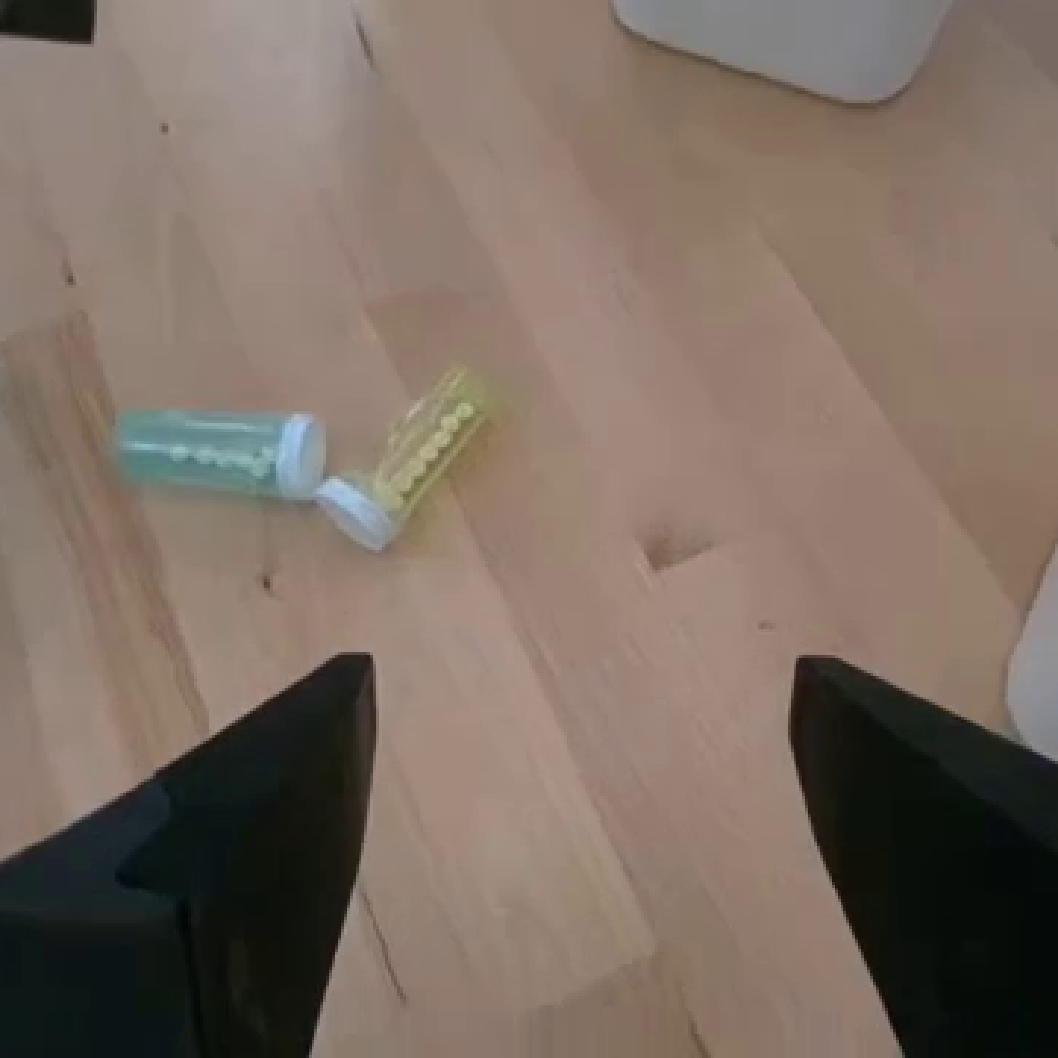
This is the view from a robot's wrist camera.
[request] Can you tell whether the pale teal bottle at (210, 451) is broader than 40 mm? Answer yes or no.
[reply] no
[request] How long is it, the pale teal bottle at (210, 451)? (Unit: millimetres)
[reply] 66
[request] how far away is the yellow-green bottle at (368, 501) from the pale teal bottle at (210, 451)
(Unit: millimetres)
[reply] 55
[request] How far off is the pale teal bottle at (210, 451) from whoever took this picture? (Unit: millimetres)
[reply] 295
